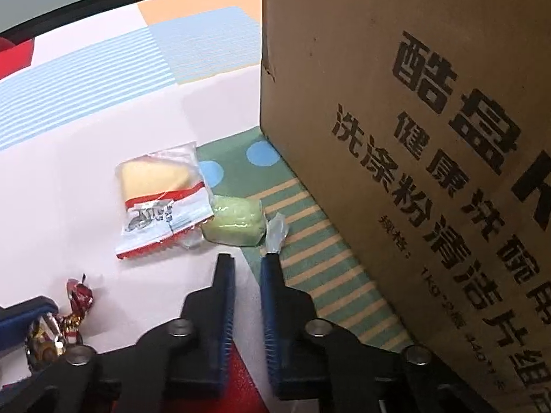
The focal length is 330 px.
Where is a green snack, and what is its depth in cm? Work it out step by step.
Position in the image: (237, 222)
Endpoints: (212, 218), (266, 225)
Apparent size = √((266 - 212)² + (225 - 218)²) = 54 px
Actual size ≈ 2.2 cm
Depth = focal length · actual size / apparent size = 330 · 2.2 / 54 = 13.4 cm
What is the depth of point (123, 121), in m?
0.18
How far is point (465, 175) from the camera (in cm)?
6.1
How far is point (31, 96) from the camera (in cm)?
20.6
